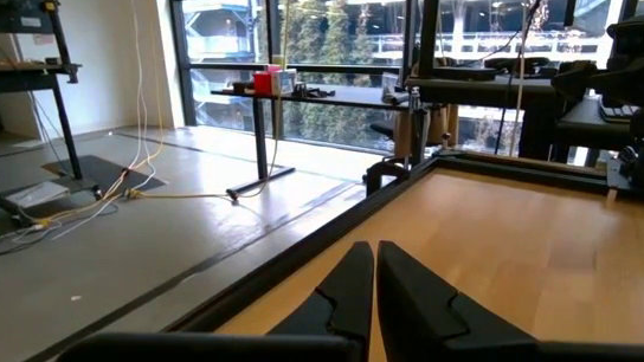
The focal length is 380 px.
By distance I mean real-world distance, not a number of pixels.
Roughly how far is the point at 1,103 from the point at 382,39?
398.1cm

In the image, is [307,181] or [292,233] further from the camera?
[307,181]

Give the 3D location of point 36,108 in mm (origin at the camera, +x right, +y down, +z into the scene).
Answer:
(-2740, -697, 3721)

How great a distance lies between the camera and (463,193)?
26.06 inches

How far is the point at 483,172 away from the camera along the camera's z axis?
29.70 inches

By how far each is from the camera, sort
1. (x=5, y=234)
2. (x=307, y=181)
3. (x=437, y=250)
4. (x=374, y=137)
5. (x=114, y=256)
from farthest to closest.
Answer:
(x=374, y=137)
(x=307, y=181)
(x=5, y=234)
(x=114, y=256)
(x=437, y=250)

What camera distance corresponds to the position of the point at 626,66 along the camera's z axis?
51.5cm

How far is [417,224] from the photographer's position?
0.551m

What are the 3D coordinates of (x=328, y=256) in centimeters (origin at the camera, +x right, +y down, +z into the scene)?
(0.8, 9.3, 47.1)

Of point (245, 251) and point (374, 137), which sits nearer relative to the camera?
point (245, 251)

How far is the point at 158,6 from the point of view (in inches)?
168.76

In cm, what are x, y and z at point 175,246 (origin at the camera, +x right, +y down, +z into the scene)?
(-82.0, 37.0, 215.9)

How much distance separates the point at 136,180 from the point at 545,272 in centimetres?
321.6

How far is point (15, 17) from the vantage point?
7.609 feet

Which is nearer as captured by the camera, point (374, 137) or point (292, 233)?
point (292, 233)

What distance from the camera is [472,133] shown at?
296.6cm

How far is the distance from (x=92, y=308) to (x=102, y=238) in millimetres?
694

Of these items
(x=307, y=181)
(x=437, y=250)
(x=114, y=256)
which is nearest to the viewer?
(x=437, y=250)

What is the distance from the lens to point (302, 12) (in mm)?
3604

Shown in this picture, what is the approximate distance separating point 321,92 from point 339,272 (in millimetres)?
2361

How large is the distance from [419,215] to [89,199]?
284.3 cm

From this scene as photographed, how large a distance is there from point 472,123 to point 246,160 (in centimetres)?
200.5

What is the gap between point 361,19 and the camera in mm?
3325
